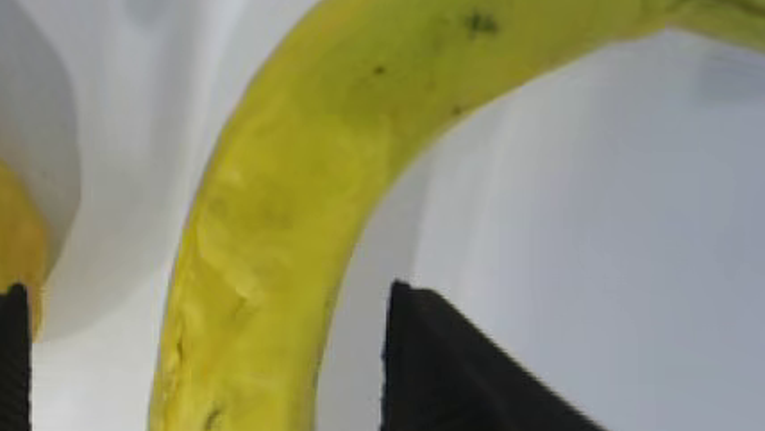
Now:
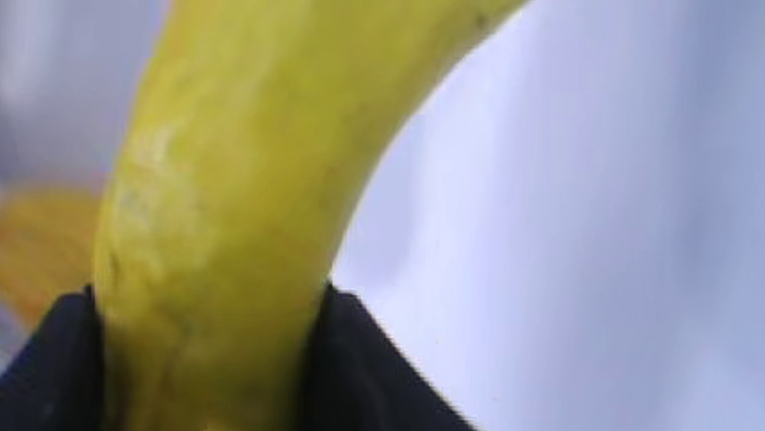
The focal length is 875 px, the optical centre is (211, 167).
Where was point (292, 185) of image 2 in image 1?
moved
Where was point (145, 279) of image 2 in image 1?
moved
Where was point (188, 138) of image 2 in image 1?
moved
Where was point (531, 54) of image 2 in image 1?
out of view
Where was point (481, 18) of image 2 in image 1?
moved
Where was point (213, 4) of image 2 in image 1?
moved
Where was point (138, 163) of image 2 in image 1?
moved
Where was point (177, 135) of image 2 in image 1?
moved
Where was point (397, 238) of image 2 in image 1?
hidden
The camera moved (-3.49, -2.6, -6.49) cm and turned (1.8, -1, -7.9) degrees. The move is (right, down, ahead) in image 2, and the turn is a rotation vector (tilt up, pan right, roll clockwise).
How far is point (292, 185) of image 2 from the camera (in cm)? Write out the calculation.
Same point in image 1: it moved, so can't triangulate
Estimated depth ≈ 9.9 cm
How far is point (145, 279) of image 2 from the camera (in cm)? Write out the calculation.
Same point in image 1: it moved, so can't triangulate
Estimated depth ≈ 10.2 cm
